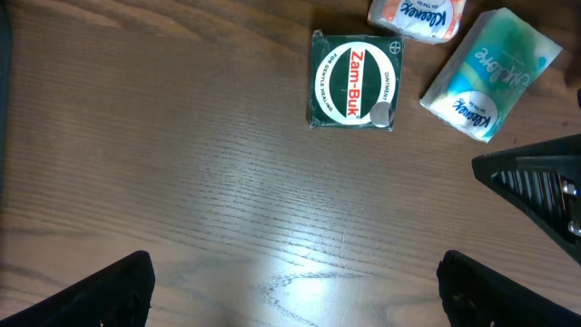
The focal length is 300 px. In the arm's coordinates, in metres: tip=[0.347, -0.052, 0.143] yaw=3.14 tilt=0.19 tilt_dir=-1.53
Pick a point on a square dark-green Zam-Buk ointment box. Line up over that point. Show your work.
Square dark-green Zam-Buk ointment box: at (356, 74)
Going straight down, the gripper lands at: (293, 157)
Offset right in the picture ≈ 0.043 m
Offset up in the picture ≈ 0.065 m
Picture right, in the arm's axes = (cos(yaw), sin(yaw)) = (cos(3.14), sin(3.14)) = (-1.000, 0.002)
Picture up, in the arm's axes = (-sin(yaw), cos(yaw)) = (-0.002, -1.000)
Move = offset right × picture right + offset up × picture up = 0.043 × (-1.000, 0.002) + 0.065 × (-0.002, -1.000) = (-0.043, -0.065) m
Goal = tip + move = (0.347, -0.052) + (-0.043, -0.065) = (0.304, -0.117) m
Distance to move = √((-0.043)² + (-0.065)²) = 0.078 m
Lined up before the move (within 0.02 m)? 0.078 ≥ 0.02, so no
